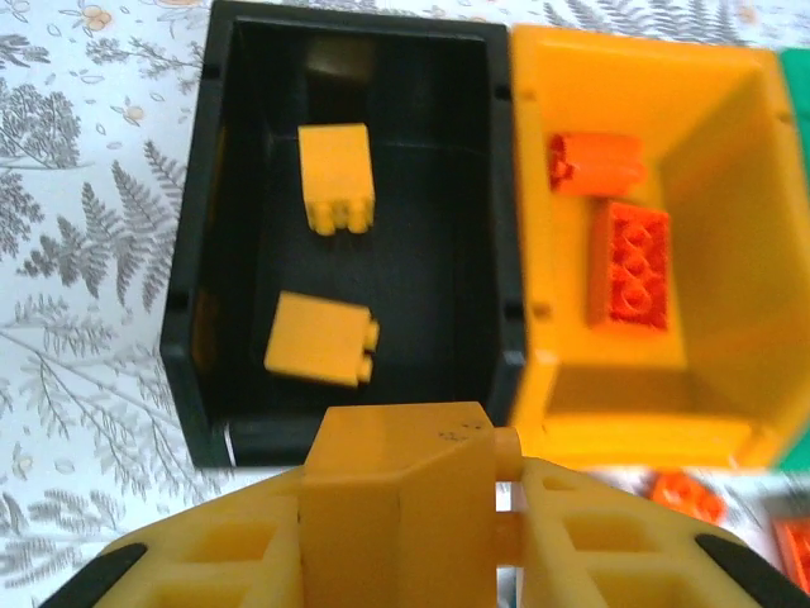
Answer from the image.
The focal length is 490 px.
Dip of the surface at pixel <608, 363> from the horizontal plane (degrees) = 2
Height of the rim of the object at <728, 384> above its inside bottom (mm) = 75
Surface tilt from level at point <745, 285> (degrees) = 90
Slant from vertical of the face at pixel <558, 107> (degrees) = 1
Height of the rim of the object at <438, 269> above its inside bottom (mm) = 76
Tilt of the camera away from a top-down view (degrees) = 16
